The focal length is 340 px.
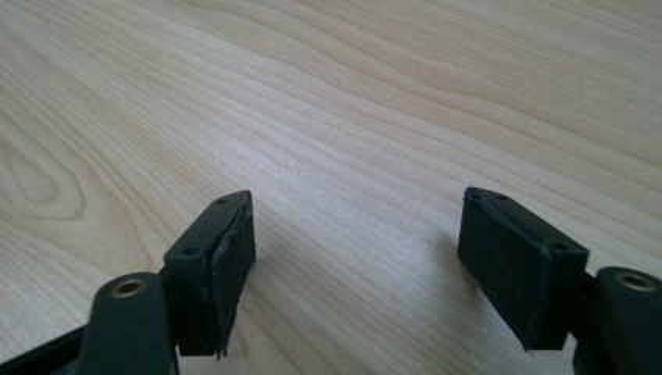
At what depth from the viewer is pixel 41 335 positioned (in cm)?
10.1

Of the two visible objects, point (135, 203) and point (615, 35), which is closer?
point (135, 203)

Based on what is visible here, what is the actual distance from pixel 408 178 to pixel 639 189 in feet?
0.27

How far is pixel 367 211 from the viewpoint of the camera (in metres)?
0.12

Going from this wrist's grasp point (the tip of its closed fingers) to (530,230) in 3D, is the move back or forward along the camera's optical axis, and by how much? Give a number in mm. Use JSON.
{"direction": "back", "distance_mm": 44}

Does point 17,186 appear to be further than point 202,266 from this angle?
Yes

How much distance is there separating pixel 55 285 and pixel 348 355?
0.314 feet

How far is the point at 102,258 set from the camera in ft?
0.37

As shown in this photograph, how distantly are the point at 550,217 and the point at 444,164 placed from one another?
40 millimetres

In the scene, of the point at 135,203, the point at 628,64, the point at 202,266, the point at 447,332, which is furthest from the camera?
the point at 628,64

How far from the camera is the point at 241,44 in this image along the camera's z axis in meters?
0.16

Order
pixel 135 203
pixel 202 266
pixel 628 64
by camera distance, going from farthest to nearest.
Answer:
1. pixel 628 64
2. pixel 135 203
3. pixel 202 266

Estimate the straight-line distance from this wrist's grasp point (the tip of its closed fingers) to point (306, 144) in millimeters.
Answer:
36

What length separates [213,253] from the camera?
2.59 inches

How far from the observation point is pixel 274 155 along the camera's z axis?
131 mm

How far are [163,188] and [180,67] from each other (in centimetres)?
6.4

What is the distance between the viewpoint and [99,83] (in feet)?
0.50

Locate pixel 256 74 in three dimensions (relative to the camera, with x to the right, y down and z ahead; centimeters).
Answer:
(-3.3, -5.1, 15.3)

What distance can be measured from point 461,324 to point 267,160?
0.282 ft

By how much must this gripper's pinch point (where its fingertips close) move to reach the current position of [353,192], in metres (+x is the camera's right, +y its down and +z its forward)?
(0.000, -0.004, 0.010)

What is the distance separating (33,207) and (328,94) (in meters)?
0.12

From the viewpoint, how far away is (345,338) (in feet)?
0.33

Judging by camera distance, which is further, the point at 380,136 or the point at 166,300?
the point at 380,136

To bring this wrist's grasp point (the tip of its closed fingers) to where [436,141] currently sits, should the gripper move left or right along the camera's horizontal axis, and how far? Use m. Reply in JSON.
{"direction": "right", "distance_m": 0.033}

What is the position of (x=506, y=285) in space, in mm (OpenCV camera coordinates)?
(38, 21, 74)

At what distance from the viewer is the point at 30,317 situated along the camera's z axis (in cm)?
10.3

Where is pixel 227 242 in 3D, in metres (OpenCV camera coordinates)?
(-0.022, 0.012, 0.071)
